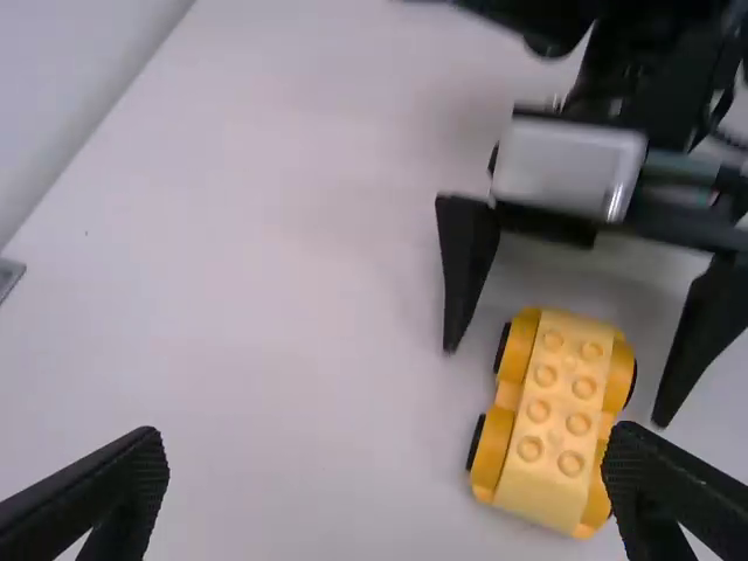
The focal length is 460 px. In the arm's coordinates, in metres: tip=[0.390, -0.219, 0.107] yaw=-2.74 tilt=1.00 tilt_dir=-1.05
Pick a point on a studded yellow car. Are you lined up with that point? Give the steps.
Studded yellow car: at (555, 418)
Where the gripper would land if lowered vertically: (442, 506)
Gap right in the image ≈ 0.051 m
Gap up in the image ≈ 0.027 m
Image right, in the arm's axes = (cos(yaw), sin(yaw)) = (cos(-2.74), sin(-2.74)) = (-0.920, -0.391)
Image up, in the arm's axes = (-sin(yaw), cos(yaw)) = (0.391, -0.920)
Move = gap right × image right + gap up × image up = 0.051 × (-0.920, -0.391) + 0.027 × (0.391, -0.920) = (-0.036, -0.045) m
Target = tip + move = (0.390, -0.219) + (-0.036, -0.045) = (0.354, -0.264) m
Distance to move = √((-0.036)² + (-0.045)²) = 0.058 m
Lined up (within 0.02 m)? 0.058 ≥ 0.02, so no
